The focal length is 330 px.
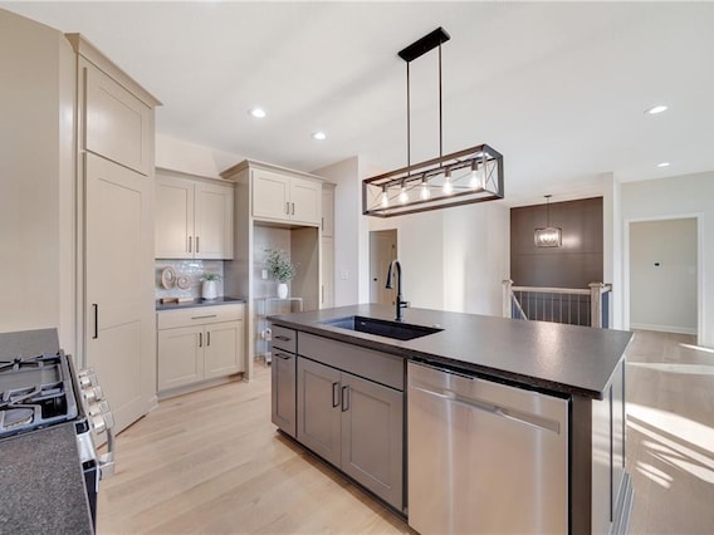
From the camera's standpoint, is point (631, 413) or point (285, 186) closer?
point (631, 413)

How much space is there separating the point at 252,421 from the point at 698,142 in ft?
18.5

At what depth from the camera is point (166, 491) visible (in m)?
1.82

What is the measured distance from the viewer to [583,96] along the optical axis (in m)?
2.87

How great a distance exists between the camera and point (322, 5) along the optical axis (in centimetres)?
182

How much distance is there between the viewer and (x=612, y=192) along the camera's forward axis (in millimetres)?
5170

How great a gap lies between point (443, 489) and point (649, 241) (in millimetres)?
7730

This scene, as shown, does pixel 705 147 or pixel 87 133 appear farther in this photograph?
pixel 705 147

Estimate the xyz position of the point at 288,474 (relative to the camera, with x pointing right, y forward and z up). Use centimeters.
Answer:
(-42, 201, -127)

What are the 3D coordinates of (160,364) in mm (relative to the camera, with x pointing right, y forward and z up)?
(-1843, 3007, -912)

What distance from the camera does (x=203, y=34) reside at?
2.01 m

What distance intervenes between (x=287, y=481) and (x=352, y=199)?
320 cm

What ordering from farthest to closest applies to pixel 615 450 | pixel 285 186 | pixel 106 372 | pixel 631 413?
pixel 285 186 → pixel 631 413 → pixel 106 372 → pixel 615 450

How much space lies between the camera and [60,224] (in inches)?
76.0

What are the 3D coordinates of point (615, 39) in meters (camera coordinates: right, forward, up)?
(1.63, 2.17, 1.44)

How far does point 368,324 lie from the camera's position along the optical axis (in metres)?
2.40

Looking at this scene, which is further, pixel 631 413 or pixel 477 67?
pixel 631 413

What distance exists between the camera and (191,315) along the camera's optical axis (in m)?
3.23

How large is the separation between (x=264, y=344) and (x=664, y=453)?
150 inches

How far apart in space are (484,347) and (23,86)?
2.88 m

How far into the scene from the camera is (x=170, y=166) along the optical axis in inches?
140

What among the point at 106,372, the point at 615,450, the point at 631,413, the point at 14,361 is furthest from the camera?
the point at 631,413

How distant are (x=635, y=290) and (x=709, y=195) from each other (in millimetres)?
2300
